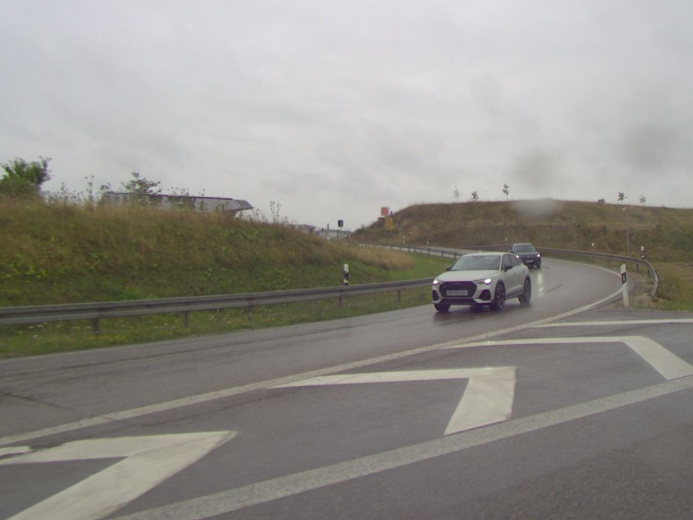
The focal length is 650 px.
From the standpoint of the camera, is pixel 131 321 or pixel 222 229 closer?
pixel 131 321

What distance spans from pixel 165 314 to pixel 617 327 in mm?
11548

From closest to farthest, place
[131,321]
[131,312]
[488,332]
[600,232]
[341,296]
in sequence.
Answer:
[488,332], [131,312], [131,321], [341,296], [600,232]

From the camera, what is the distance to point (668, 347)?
9.17 m

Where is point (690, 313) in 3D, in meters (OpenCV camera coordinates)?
(7.49, 1.11, 13.80)

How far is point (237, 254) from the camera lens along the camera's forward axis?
23254 mm

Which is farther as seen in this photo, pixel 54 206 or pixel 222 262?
pixel 222 262

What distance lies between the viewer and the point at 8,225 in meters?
18.3

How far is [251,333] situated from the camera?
42.8 feet

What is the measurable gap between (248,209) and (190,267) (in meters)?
6.59

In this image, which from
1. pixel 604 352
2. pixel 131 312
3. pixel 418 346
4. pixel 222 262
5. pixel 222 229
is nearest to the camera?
pixel 604 352

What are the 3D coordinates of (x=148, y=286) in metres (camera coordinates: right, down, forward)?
(-5.54, 0.71, 18.82)

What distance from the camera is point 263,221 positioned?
93.0 ft

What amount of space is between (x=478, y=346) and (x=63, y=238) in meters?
13.8

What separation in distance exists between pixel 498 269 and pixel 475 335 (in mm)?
7108

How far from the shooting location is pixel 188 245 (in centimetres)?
2222

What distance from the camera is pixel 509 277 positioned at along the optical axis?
17887 mm

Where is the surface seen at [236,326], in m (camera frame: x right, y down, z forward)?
(-2.53, 1.48, 15.39)

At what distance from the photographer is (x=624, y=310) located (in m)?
14.5

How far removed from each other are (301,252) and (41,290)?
11.5 m

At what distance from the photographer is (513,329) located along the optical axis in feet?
37.4

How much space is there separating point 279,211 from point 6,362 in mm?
19248

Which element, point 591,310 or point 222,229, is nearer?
point 591,310
